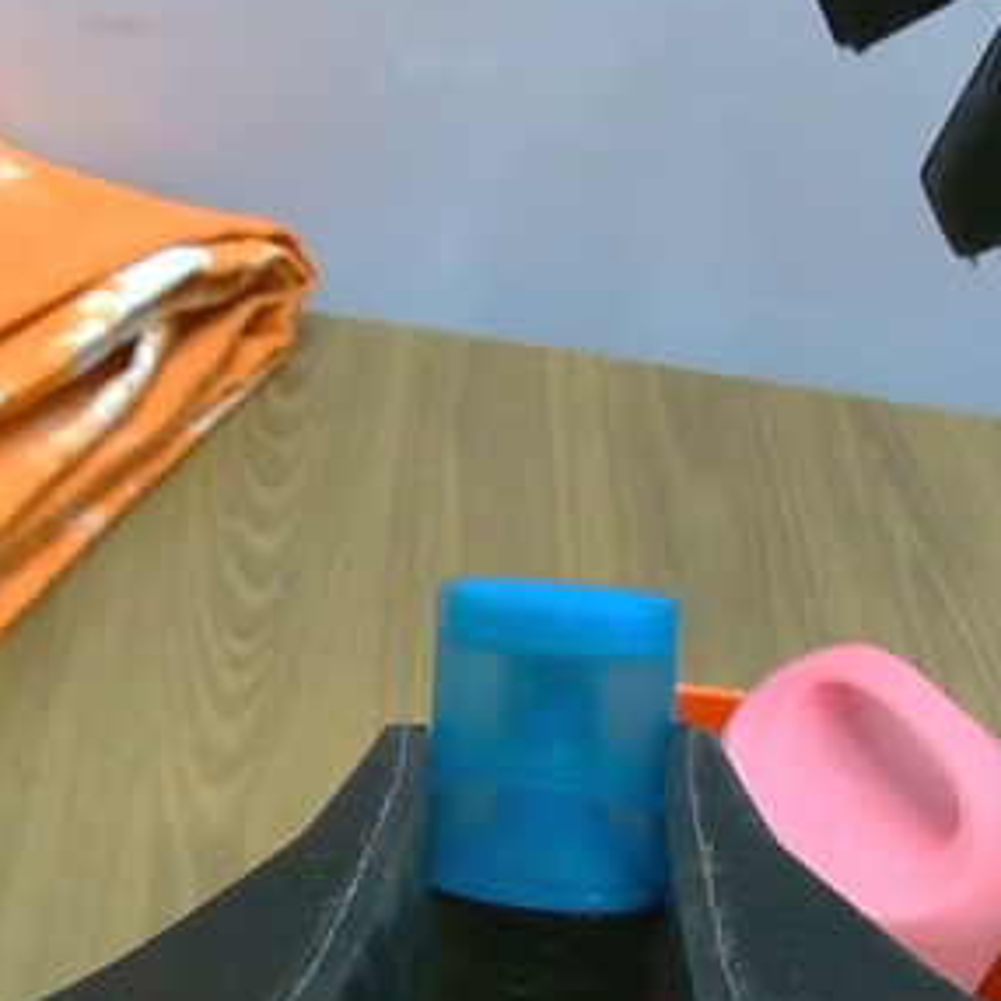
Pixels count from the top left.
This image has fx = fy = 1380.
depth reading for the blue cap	13.6 cm
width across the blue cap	2.4 cm
